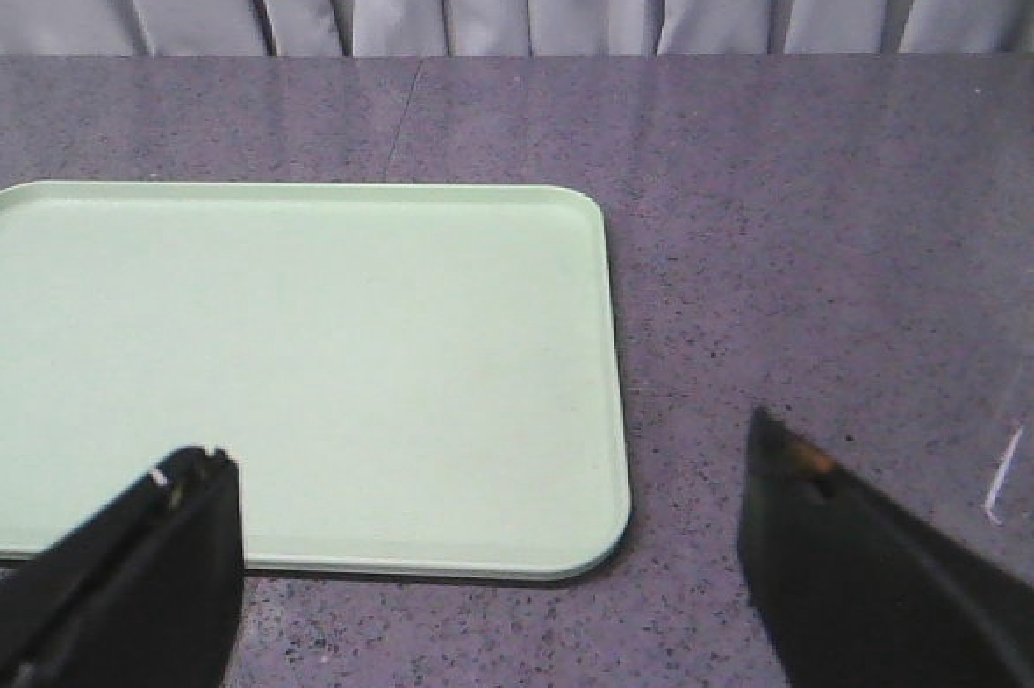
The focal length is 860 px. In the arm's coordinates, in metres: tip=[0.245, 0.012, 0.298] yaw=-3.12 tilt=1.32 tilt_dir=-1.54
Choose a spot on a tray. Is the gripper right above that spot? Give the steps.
Tray: pixel (395, 355)
Spot straight below the gripper: below the image
Gap right in the image ≈ -0.051 m
Gap up in the image ≈ 0.243 m
Image right, in the arm's axes = (cos(yaw), sin(yaw)) = (cos(-3.12), sin(-3.12)) = (-1.000, -0.022)
Image up, in the arm's axes = (-sin(yaw), cos(yaw)) = (0.022, -1.000)
Move = gap right · image right + gap up · image up = -0.051 · (-1.000, -0.022) + 0.243 · (0.022, -1.000) = (0.056, -0.242) m
New position = tip + move = (0.245, 0.012) + (0.056, -0.242) = (0.301, -0.230) m
Distance to move = √(0.056² + (-0.242)²) = 0.248 m
Lined up (within 0.02 m)? 0.248 ≥ 0.02, so no
